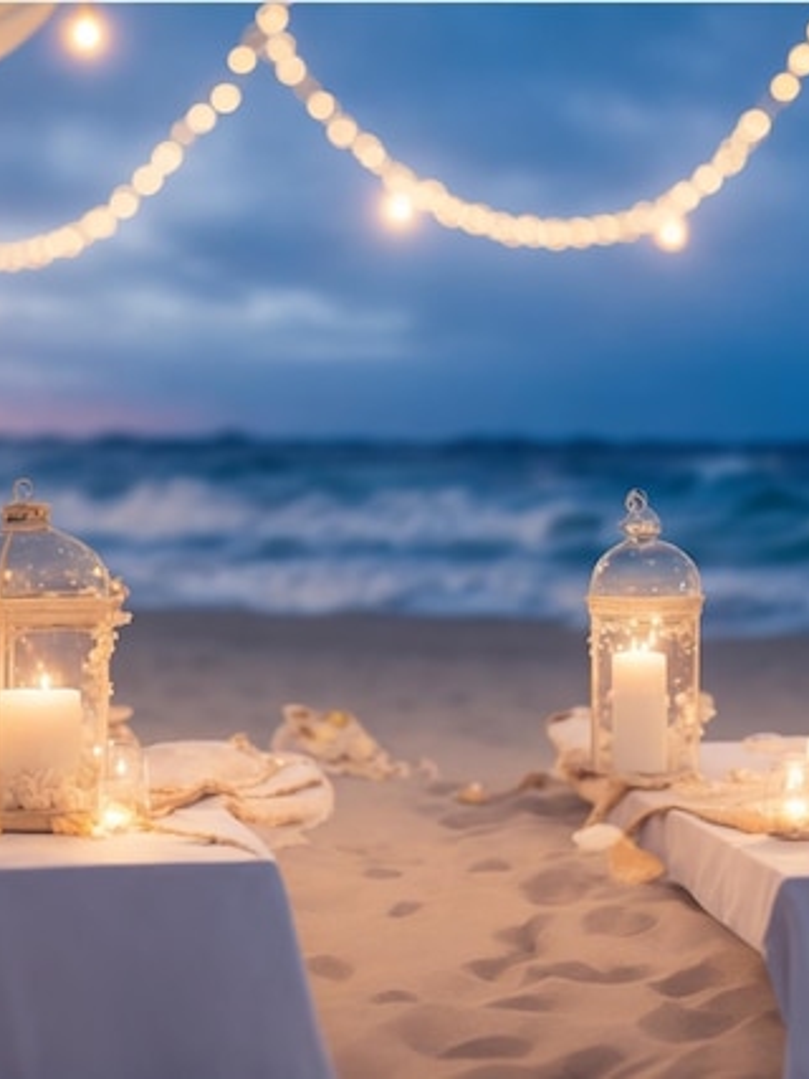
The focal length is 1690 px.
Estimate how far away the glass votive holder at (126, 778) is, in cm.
328.5
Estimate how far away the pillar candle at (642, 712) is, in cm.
407.4
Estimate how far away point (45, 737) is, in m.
3.19
